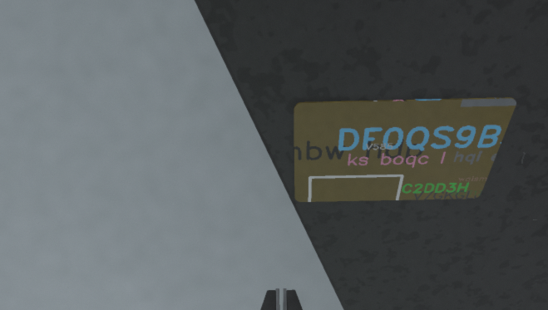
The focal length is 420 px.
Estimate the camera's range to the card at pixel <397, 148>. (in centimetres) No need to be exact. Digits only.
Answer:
17
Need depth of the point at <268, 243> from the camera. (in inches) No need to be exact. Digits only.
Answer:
45
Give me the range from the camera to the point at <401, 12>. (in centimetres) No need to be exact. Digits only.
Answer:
14
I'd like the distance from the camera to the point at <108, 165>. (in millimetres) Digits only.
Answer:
982
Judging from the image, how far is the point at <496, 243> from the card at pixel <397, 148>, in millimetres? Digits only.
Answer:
90
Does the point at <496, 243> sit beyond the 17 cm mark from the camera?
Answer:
Yes
